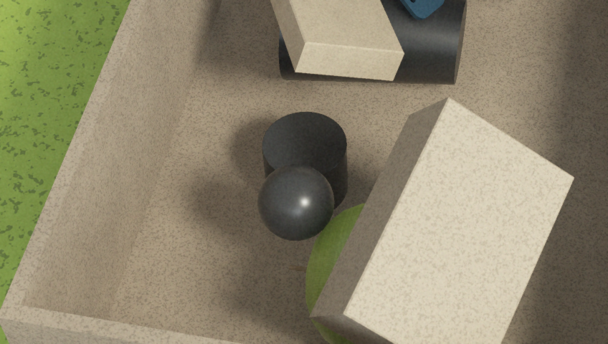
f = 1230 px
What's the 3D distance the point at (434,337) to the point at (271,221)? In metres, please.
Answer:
0.117
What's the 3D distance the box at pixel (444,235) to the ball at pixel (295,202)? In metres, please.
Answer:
0.091
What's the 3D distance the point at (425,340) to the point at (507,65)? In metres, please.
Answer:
0.284
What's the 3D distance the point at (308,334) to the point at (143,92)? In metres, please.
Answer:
0.162
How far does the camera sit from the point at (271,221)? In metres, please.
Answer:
0.625
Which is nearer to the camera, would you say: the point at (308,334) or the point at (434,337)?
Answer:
point at (434,337)
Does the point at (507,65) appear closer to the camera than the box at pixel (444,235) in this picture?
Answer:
no
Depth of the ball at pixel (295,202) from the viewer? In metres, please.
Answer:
0.617
